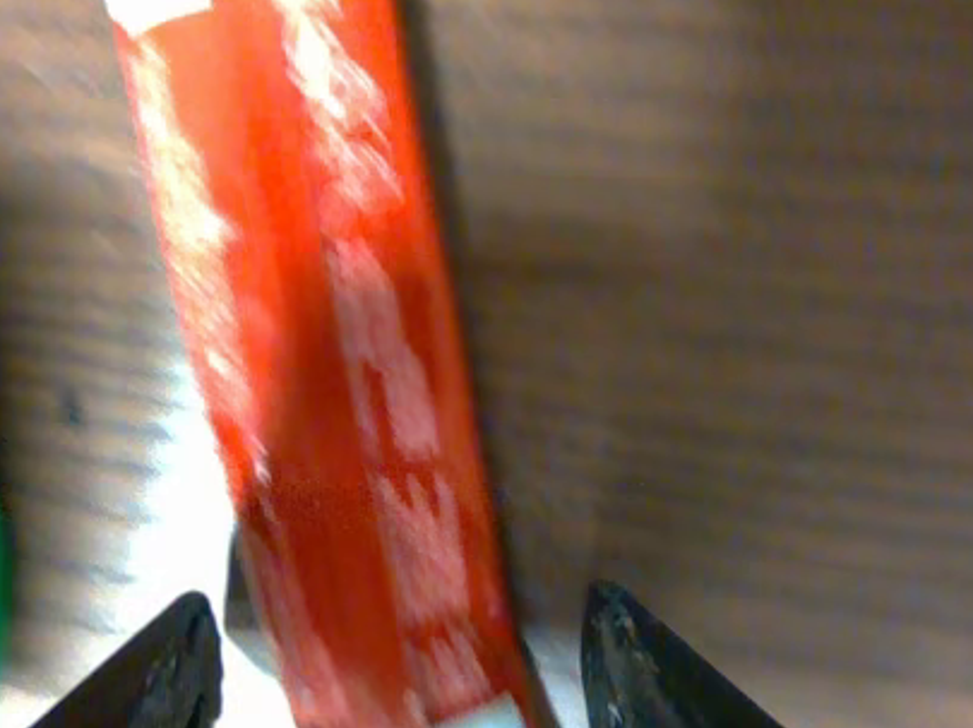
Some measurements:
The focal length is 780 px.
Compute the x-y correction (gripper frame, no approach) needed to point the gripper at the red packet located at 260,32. Left 0.013 m, then up 0.070 m.
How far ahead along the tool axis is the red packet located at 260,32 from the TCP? 0.012 m.
